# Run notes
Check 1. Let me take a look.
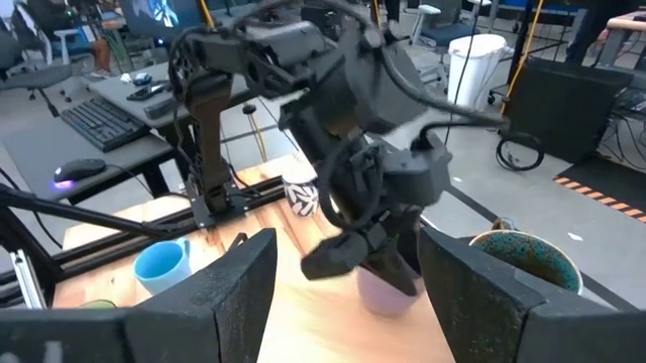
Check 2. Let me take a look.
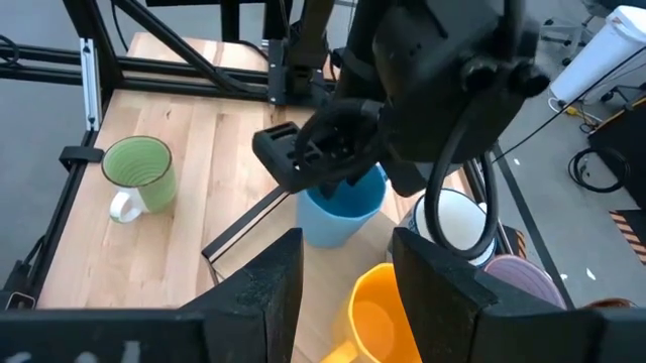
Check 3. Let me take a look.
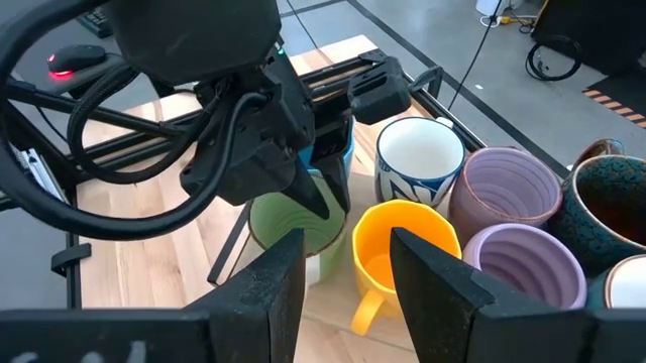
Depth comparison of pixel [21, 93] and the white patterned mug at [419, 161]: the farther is pixel [21, 93].
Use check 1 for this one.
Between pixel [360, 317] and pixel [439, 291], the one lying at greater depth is pixel [360, 317].
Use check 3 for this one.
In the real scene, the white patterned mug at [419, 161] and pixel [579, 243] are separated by 0.15 m, point to point.
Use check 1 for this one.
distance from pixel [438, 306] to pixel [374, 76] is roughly 0.18 m
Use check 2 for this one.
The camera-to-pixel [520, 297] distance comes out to 0.06 m.
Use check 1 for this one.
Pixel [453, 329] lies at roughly 0.08 m from the camera.
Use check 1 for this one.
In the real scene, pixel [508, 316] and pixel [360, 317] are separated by 0.38 m, point to point.
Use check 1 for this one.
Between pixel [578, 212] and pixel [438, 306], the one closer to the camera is pixel [438, 306].
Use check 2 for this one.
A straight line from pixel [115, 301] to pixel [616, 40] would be 2.96 m long.
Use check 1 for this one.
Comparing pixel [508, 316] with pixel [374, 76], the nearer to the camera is pixel [508, 316].
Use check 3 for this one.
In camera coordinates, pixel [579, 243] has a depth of 0.28 m.
